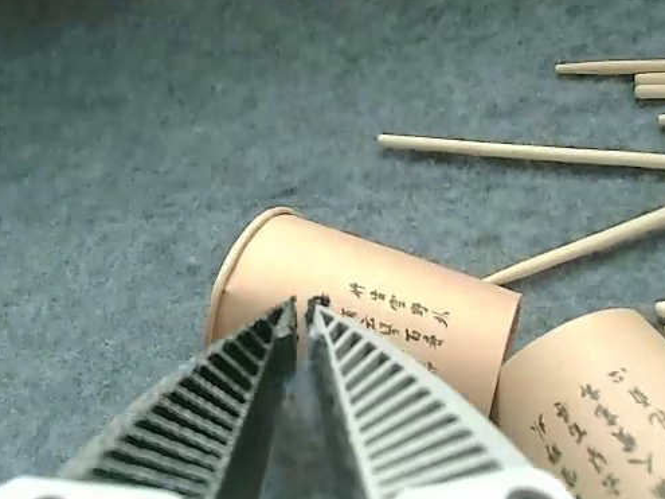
Prompt: Estimate depth: the spot at pixel x=36, y=2. (in meters) Roughly is fine.
Response: 0.47

Prompt: i need the depth for the spot at pixel x=207, y=133
(in meters) Roughly is fine.
Response: 0.33

Prompt: Taking the spot at pixel x=370, y=217 as the closer one, how much farther is the spot at pixel x=358, y=6 in meters? Roughly is fine.
Response: 0.06

Prompt: Verify: the spot at pixel x=562, y=180 has smaller depth from the camera than the spot at pixel x=78, y=11. Write 1 for yes and 0 for no.
Response: 1

Prompt: how far away is the spot at pixel x=348, y=179 from the camera in this shot
(in meters) Roughly is fine.
Response: 0.28

Prompt: Based on this photo, what's the distance between the spot at pixel x=348, y=179 and the spot at pixel x=78, y=11 in meters? Roughly is fine.
Response: 0.29

